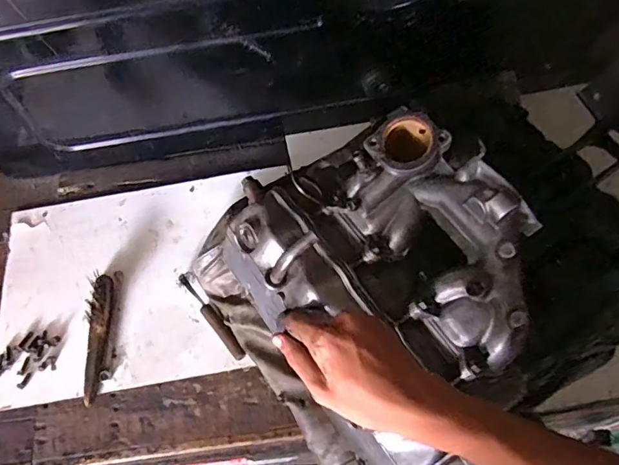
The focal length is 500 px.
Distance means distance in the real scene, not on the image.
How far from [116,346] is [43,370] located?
0.12 m

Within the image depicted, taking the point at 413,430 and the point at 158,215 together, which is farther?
the point at 158,215

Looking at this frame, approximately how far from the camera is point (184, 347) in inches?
30.63

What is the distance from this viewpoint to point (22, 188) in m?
0.91

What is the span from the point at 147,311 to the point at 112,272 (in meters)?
0.10

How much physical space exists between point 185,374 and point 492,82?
638mm

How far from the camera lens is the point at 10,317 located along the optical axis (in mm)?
794

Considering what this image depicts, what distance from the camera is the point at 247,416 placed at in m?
0.73

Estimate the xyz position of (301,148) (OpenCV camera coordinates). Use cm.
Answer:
(-1.6, -16.0, 94.3)

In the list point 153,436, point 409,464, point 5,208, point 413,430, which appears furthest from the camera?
point 5,208

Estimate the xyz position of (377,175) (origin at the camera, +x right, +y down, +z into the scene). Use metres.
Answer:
(0.070, -0.059, 0.521)

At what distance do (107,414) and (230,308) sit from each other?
0.802 feet

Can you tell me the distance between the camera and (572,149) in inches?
27.56

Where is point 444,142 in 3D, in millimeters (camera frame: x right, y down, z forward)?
(132, -88, 495)

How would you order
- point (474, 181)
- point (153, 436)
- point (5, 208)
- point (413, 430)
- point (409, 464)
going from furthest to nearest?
point (5, 208), point (153, 436), point (474, 181), point (409, 464), point (413, 430)

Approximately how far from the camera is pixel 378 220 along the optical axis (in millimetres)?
521

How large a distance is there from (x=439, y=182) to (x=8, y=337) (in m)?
0.71

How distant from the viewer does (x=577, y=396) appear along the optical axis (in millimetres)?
762

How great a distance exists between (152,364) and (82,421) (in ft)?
0.42

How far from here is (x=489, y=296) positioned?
0.47m

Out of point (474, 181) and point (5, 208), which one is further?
point (5, 208)

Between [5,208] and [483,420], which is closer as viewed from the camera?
[483,420]

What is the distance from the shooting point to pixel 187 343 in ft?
2.56
